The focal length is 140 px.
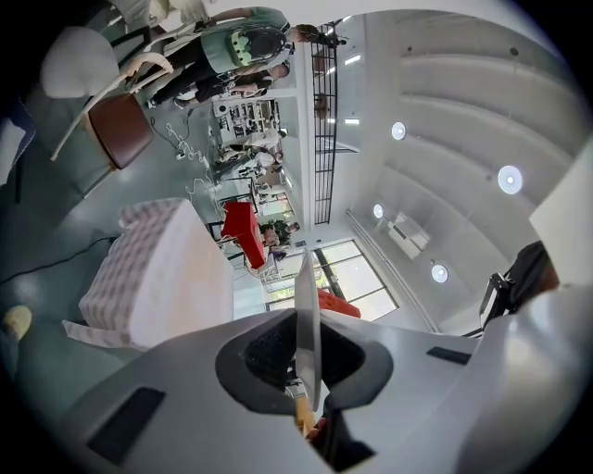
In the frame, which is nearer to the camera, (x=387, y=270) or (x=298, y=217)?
(x=387, y=270)

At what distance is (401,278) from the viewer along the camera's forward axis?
3.977 metres

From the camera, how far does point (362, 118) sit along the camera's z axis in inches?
158.89

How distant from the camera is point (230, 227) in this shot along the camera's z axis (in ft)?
5.277

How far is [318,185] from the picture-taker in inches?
208.69

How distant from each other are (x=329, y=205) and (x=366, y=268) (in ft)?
10.164

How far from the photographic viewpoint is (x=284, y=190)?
28.120 ft

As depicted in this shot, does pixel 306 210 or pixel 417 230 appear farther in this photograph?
pixel 306 210

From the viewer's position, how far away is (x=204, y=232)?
0.679m

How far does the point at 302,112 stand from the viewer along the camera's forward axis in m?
3.260

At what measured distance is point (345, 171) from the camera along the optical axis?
5.261 m

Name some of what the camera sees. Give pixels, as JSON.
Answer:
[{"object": "plate", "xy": [307, 315]}]

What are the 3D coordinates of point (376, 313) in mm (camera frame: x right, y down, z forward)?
(2595, 2518, 3964)

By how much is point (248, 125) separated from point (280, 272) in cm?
507.9

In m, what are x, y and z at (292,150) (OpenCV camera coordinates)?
(-0.240, -3.488, 5.045)

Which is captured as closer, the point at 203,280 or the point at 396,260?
the point at 203,280

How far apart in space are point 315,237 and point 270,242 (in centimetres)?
405.4

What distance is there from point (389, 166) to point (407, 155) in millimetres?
902
